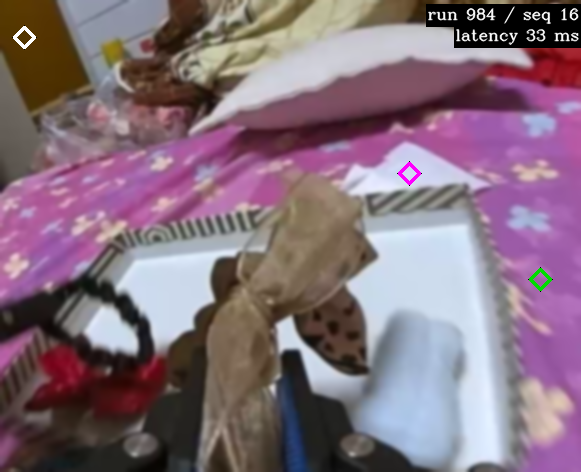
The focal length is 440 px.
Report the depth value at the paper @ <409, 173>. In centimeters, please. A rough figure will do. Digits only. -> 42
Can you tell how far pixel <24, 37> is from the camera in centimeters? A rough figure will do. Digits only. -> 119
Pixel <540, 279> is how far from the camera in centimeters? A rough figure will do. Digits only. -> 26
